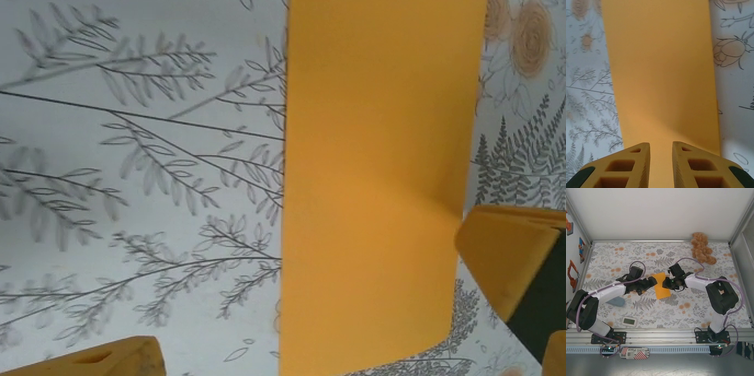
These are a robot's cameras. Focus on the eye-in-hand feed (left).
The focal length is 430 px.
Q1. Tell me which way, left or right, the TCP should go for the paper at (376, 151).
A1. Right for the paper at (376, 151).

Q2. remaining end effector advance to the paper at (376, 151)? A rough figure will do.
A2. Approximately 0.10 meters.

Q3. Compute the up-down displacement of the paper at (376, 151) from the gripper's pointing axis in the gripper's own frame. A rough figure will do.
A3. A correction of 0.01 meters up.

